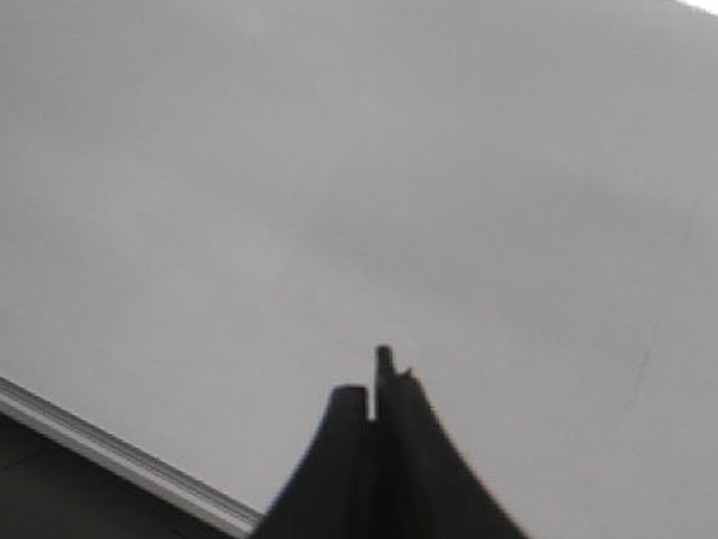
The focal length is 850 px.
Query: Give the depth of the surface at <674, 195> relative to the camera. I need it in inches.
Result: About 12.5 inches.
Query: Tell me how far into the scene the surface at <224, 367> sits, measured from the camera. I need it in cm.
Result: That's 40.3 centimeters.
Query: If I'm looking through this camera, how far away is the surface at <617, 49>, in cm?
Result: It's 31.1 centimeters away.
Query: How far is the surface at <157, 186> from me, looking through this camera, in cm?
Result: About 39.1 centimeters.
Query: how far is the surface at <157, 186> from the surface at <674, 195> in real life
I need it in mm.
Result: About 224 millimeters apart.
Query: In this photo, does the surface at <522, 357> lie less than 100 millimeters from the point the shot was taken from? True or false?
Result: False
